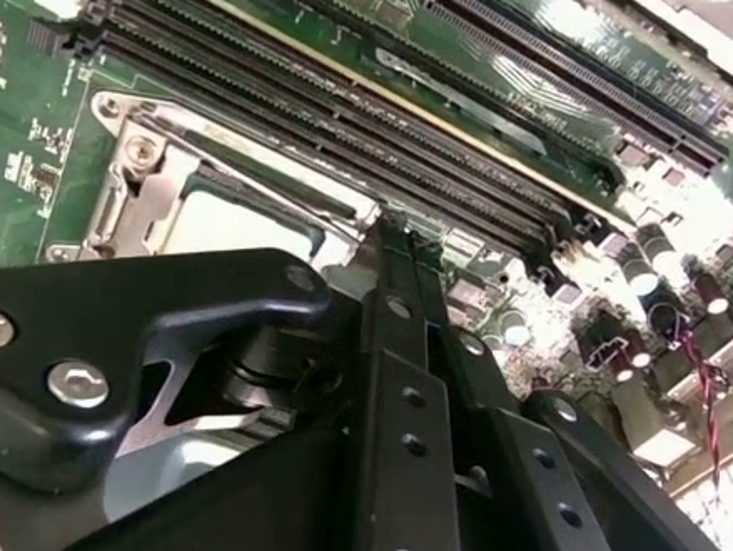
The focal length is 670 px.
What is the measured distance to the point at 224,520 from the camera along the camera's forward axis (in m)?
0.067

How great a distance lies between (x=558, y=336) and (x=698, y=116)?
0.082m

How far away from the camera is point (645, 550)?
9.3 cm

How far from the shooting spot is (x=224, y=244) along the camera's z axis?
0.193 metres

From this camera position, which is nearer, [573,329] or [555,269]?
[555,269]

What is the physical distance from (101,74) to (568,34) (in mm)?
118

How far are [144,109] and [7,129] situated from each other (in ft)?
0.137

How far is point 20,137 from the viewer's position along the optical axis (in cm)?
18.1

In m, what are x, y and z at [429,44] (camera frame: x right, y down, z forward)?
(0.016, -0.057, 0.167)

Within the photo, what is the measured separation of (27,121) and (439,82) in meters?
0.111

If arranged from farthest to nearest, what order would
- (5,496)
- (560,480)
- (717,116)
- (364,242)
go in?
(717,116), (364,242), (560,480), (5,496)

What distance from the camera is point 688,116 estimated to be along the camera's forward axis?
0.583 feet

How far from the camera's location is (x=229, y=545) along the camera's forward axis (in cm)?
6.5

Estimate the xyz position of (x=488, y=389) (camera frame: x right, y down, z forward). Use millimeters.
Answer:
(20, 19, 110)

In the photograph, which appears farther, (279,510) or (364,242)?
(364,242)

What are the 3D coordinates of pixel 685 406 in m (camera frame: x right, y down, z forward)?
(0.106, 0.044, 0.222)

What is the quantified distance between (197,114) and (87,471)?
0.125m

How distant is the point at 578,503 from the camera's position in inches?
3.29

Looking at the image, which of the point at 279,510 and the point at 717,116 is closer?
the point at 279,510

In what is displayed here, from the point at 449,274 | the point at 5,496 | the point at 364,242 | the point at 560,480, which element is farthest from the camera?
the point at 449,274

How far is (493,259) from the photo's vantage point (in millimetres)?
206

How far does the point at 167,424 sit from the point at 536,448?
54 mm

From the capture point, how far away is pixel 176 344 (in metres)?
0.092
